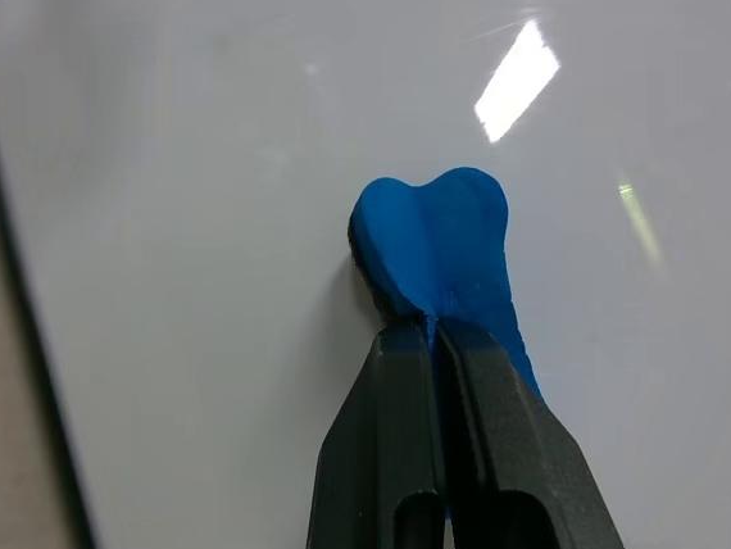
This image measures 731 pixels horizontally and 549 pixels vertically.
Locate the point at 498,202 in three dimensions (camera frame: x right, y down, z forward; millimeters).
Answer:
(29, -16, 112)

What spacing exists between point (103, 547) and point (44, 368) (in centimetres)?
4.4

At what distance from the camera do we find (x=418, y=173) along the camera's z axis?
126mm

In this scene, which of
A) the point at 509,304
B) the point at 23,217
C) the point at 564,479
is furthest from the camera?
the point at 23,217

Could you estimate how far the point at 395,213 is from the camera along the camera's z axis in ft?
0.360

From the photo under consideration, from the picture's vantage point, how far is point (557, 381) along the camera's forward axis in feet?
0.363

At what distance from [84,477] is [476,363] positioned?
0.310ft

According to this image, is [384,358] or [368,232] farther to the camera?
[368,232]

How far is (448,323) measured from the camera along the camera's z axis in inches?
3.69

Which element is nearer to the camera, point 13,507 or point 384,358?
point 384,358

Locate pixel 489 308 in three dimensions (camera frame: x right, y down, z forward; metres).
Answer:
(0.026, 0.007, 0.104)

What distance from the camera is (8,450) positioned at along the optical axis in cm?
11.4

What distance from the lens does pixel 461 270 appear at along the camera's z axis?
4.19 inches

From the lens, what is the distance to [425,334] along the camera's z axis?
94 mm

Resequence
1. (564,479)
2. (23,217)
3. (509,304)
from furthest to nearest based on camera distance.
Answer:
(23,217)
(509,304)
(564,479)

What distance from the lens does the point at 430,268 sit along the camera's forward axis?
0.106 metres

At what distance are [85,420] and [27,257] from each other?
0.152 feet

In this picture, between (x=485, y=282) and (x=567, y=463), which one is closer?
(x=567, y=463)

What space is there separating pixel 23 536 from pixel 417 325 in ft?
0.315

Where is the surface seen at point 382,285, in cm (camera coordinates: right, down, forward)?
(0.4, 0.2, 10.4)

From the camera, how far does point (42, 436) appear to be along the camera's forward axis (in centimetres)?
11.6

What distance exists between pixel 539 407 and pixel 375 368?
0.077 ft
